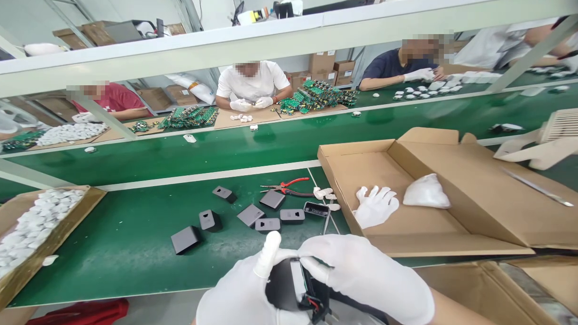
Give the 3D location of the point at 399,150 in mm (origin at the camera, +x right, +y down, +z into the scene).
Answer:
(353, -51, 549)

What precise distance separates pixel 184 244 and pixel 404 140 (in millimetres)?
746

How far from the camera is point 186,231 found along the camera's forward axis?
1.139ft

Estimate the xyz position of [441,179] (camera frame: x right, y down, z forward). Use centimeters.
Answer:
(37.5, 5.6, 44.0)

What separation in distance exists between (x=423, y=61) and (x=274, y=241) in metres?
1.559

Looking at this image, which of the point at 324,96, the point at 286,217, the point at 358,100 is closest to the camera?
the point at 286,217

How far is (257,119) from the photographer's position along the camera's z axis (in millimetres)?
847

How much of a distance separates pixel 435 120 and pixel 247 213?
6.707ft

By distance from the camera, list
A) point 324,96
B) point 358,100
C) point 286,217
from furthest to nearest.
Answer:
point 358,100, point 324,96, point 286,217

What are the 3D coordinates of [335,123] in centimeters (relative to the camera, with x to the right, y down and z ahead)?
(31.2, -36.0, 109.3)

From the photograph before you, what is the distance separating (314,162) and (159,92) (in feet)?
10.424

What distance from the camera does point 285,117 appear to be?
85.1cm

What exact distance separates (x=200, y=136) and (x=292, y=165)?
2.430 ft

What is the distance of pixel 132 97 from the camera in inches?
36.50

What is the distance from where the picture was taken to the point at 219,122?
839 millimetres

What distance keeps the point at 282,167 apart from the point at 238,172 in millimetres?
169

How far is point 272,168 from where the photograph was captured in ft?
1.880

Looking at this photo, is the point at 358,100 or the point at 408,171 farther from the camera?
the point at 358,100

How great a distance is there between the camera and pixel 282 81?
1.001m

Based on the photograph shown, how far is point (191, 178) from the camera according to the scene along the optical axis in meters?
0.526

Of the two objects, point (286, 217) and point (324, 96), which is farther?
point (324, 96)

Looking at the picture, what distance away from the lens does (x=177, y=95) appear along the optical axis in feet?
7.991
